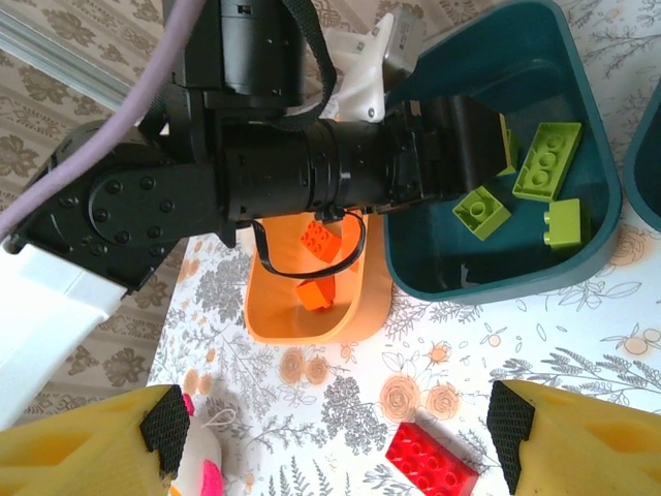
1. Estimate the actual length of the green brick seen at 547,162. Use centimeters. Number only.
6.6
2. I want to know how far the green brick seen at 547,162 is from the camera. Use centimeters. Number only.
31.7
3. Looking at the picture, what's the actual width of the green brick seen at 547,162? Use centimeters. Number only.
3.4
